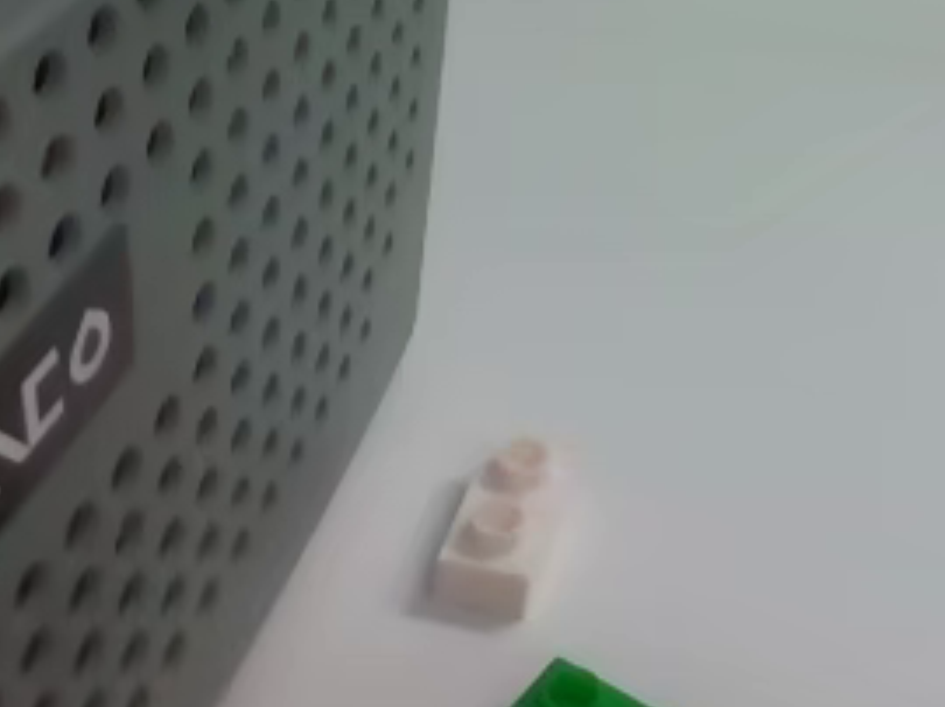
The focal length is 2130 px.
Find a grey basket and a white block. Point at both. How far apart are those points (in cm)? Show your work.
Grey basket: at (15, 316), depth ~ 21.9 cm
White block: at (498, 554), depth ~ 34.6 cm
Difference in the image plane ~ 6.6 cm
Depth difference = 34.6 - 21.9 = 12.7 cm
Distance = sqrt(difference in the image plane**2 + depth difference**2) = sqrt(6.6**2 + 12.7**2) = 14.3 cm
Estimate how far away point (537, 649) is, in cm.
34.3
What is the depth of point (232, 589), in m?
0.30
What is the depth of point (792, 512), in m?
0.38
